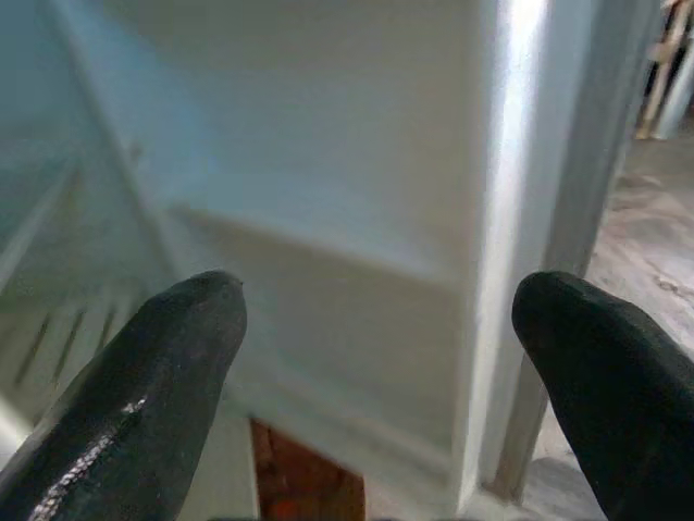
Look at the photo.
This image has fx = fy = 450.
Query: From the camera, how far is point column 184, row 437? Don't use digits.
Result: Seven centimetres
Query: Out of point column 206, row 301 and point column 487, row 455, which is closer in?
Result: Point column 206, row 301
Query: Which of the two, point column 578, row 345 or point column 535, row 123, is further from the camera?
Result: Point column 535, row 123
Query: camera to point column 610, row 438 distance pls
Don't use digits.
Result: Seven centimetres
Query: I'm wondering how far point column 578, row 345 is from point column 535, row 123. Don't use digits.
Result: Nineteen centimetres
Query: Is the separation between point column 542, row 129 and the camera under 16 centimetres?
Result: No
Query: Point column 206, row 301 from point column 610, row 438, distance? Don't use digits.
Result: Seven centimetres
